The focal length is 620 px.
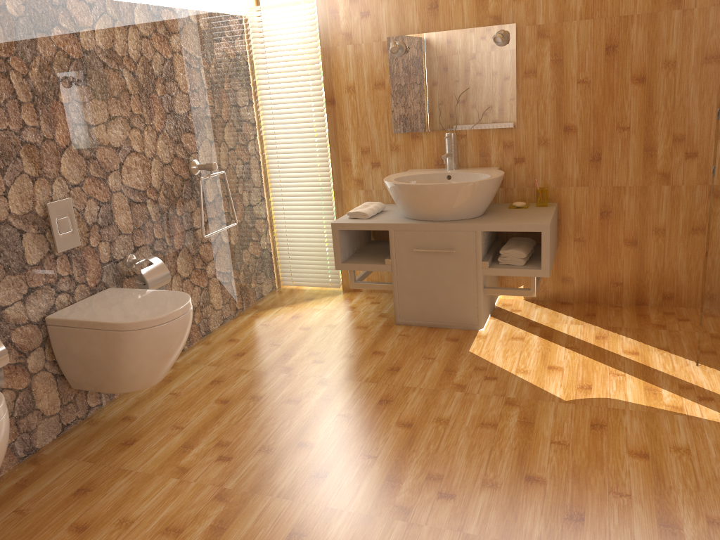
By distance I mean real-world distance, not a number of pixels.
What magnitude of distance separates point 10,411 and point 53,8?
155 centimetres

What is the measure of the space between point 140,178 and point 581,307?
7.85 ft

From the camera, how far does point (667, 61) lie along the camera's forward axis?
119 inches

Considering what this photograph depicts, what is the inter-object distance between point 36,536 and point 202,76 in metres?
2.31

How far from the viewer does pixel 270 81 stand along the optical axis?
3.80 meters

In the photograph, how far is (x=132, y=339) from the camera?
2.31 metres

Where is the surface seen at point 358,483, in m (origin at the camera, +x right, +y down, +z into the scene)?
(-0.01, 0.72, 2.10)

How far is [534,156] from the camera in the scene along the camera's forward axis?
3.37m

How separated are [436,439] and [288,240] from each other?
2086 millimetres

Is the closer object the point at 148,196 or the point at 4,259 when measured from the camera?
the point at 4,259

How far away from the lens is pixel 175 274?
316 centimetres

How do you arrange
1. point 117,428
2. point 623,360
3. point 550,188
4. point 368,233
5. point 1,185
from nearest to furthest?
point 1,185, point 117,428, point 623,360, point 550,188, point 368,233

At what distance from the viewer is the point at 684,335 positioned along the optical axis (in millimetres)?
2999

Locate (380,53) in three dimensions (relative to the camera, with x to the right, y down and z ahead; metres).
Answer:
(0.11, -1.22, 3.50)

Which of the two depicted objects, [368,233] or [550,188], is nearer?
[550,188]

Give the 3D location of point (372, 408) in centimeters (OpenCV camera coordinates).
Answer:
(5, 57, 256)

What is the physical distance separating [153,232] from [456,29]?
1.89 m

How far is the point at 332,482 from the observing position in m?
2.11

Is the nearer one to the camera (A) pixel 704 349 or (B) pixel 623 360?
(A) pixel 704 349

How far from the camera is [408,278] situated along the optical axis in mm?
3301

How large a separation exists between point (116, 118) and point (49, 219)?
585mm

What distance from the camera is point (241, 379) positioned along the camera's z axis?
292cm

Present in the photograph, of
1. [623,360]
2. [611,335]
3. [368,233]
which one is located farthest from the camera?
[368,233]
